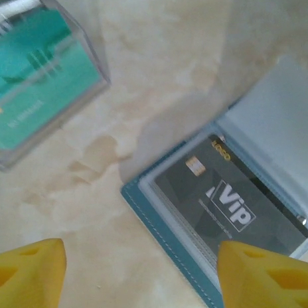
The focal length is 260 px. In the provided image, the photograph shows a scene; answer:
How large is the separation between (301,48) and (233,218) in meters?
0.162

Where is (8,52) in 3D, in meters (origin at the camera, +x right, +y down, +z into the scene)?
(-0.091, -0.064, 0.158)

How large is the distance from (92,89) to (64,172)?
0.067 metres

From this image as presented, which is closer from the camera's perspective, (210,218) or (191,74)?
(210,218)

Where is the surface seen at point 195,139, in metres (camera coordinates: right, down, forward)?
(0.028, -0.010, 0.182)

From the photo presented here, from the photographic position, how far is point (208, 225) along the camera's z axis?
0.161 metres

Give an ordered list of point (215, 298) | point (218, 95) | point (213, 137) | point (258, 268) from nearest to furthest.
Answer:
point (258, 268) < point (215, 298) < point (213, 137) < point (218, 95)

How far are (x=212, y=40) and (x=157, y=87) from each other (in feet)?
0.219

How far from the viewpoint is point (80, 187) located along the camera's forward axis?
17.7cm

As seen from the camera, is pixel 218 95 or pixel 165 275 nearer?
pixel 165 275

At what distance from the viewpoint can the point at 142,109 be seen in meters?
0.200

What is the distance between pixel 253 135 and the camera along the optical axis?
186mm

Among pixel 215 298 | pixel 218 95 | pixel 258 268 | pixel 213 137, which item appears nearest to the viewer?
pixel 258 268

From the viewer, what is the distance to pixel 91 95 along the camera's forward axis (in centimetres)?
20.0

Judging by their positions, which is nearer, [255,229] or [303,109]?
[255,229]

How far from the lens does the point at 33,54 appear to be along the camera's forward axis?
16.6cm

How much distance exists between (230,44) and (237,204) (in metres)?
0.139

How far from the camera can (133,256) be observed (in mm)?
163

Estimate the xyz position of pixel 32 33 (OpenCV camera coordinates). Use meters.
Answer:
(-0.078, -0.077, 0.163)

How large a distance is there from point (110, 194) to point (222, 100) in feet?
0.365

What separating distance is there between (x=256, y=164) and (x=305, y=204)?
3.8 cm

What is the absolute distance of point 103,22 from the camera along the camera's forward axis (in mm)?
231

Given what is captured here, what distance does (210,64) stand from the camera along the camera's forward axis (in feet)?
0.711
